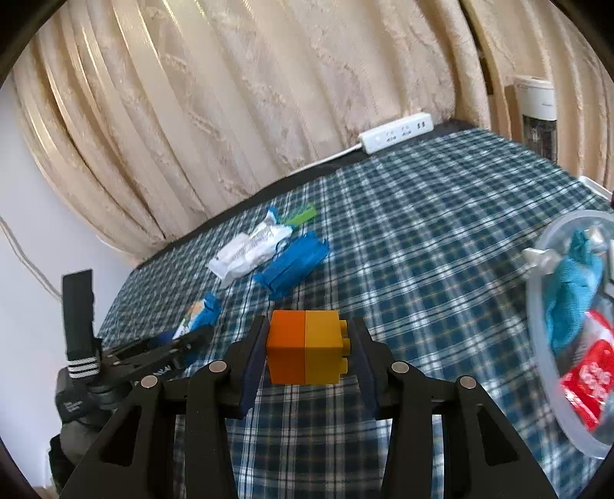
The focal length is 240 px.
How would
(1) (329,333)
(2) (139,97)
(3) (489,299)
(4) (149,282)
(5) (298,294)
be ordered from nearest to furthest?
1. (1) (329,333)
2. (3) (489,299)
3. (5) (298,294)
4. (2) (139,97)
5. (4) (149,282)

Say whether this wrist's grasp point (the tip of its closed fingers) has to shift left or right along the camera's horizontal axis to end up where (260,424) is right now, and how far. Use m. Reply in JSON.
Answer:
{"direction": "left", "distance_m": 0.041}

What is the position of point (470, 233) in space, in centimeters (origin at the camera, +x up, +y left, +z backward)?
(2.8, -17.1, -20.6)

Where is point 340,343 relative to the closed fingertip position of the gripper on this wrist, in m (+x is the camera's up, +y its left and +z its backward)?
(-0.001, -0.014, 0.028)

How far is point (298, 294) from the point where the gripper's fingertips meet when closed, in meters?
0.134

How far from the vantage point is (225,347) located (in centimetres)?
25.0

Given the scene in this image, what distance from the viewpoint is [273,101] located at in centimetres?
41.8

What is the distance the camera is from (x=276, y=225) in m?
0.338

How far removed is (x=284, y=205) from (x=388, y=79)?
37.2cm

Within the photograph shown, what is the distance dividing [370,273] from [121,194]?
68.1 centimetres

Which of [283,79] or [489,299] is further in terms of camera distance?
[283,79]

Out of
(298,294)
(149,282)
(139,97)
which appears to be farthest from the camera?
(149,282)

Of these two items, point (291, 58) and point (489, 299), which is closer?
point (489, 299)

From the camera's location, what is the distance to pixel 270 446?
0.146 m

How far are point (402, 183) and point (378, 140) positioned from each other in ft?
0.616

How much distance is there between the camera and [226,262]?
1.063 feet

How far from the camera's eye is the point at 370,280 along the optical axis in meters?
0.230

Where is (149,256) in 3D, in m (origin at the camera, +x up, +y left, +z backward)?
(0.013, 0.541, -0.682)

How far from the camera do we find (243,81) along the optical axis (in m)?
0.374

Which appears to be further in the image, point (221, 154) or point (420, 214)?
point (221, 154)

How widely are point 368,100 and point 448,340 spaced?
0.497 meters

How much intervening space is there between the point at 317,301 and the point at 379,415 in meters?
0.181

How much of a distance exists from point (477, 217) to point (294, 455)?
0.957 feet

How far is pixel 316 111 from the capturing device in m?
0.445

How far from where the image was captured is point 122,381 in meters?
0.107

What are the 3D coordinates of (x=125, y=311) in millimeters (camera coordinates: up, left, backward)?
(-139, 492, -488)

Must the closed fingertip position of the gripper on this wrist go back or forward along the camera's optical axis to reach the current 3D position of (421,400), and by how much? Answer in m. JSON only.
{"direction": "back", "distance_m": 0.073}
